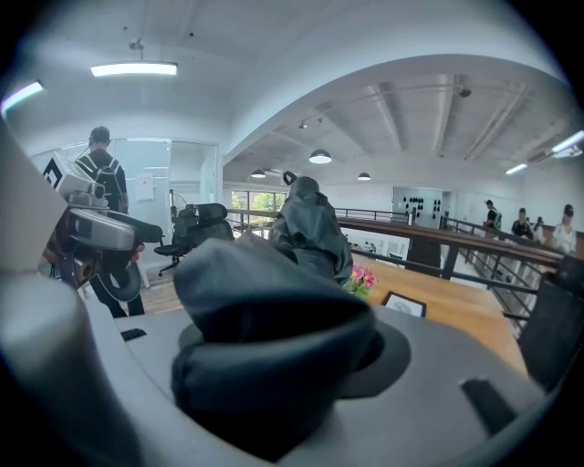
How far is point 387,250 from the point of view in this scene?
455.8cm

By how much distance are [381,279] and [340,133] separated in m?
4.599

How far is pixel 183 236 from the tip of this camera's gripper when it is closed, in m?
2.524

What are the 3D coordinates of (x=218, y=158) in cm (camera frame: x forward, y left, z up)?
(244.7, 155.5, 148.8)

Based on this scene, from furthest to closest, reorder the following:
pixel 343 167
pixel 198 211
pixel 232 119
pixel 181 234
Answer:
pixel 343 167
pixel 232 119
pixel 181 234
pixel 198 211

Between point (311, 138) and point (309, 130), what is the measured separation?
1.441ft

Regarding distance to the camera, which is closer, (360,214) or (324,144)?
(324,144)

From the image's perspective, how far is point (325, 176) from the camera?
614.9 centimetres

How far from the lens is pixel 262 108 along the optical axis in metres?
1.472

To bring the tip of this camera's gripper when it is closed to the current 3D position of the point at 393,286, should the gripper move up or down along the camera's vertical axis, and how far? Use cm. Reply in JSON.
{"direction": "down", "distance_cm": 18.5}

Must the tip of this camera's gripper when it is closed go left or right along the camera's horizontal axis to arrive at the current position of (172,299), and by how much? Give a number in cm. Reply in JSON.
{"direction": "left", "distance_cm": 147.6}

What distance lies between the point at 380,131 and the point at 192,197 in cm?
538.9

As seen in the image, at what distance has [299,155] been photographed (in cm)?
542.8

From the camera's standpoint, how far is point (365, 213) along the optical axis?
5.461 m

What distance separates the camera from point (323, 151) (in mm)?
2695

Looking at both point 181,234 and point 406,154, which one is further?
point 406,154

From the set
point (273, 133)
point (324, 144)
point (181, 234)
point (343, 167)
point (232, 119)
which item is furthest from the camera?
point (343, 167)

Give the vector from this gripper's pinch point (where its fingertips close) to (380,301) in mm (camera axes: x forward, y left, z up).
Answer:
(306, -312, -199)

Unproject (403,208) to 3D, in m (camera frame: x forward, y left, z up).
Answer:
(4.496, -4.239, 0.855)

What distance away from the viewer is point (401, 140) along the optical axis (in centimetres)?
337.5

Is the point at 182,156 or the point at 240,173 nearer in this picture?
the point at 182,156

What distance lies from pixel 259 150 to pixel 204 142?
3.098 meters

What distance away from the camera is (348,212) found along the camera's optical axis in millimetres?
6020

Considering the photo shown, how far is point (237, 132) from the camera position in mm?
2054

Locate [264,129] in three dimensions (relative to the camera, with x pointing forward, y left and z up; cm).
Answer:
(162.3, 40.9, 137.5)

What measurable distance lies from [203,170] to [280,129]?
2528mm

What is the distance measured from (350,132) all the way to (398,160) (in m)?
2.137
